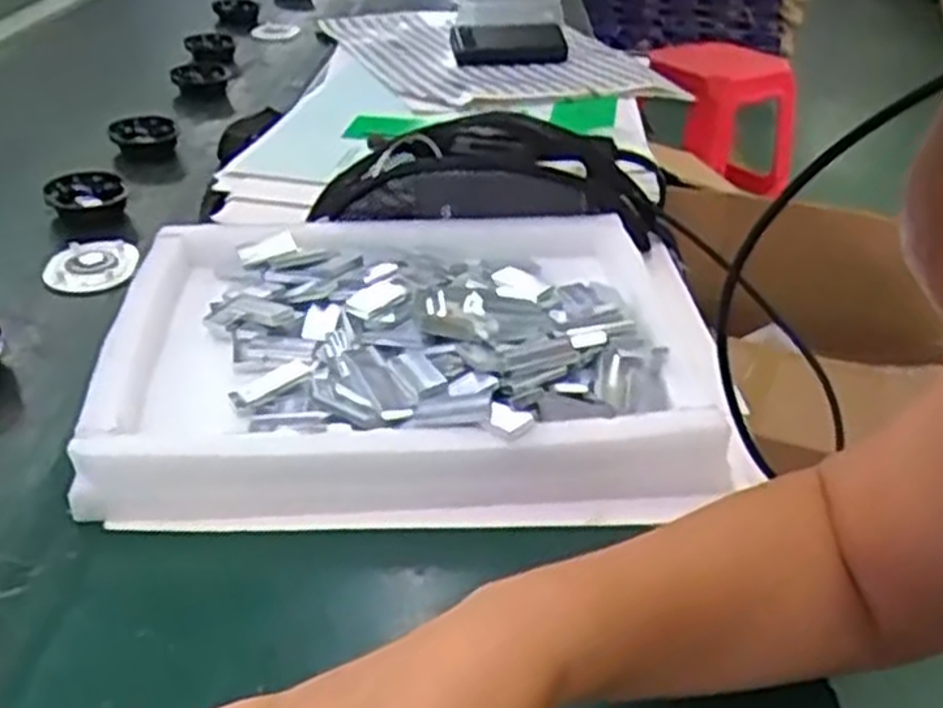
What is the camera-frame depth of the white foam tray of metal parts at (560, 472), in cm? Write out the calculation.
Edges: (68, 489), (767, 476)
Actual span parallel to the image plane ~ 46.4 cm
Span in the image = sqrt((767 - 68)**2 + (489 - 476)**2) = 699 px
Focal length ~ 930 px
Depth = focal length * actual span / span in the image = 930 * 46.4 / 699 = 61.7 cm
